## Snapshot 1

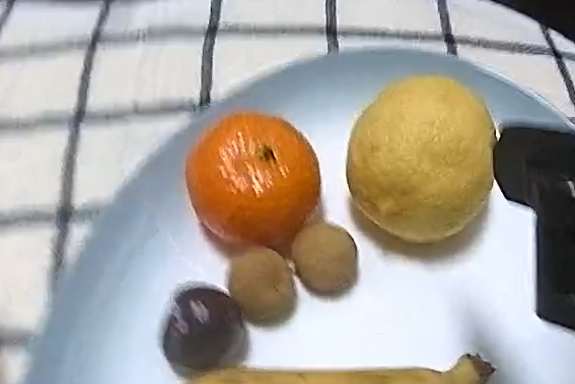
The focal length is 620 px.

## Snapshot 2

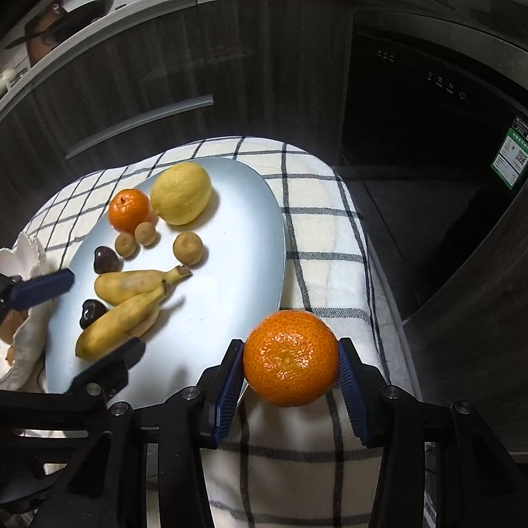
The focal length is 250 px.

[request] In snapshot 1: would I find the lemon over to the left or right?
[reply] right
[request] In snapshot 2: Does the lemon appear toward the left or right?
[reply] left
